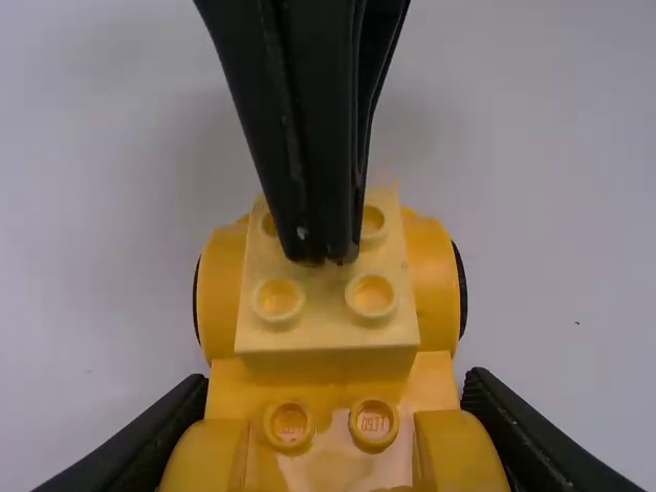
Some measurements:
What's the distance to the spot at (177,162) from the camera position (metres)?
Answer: 0.149
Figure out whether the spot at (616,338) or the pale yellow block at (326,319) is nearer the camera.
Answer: pale yellow block at (326,319)
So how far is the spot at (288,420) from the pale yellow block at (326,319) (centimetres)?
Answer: 2.1
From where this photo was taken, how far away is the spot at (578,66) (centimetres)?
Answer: 17.3
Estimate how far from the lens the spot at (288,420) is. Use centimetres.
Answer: 7.3
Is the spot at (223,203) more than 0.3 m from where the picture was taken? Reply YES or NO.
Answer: NO
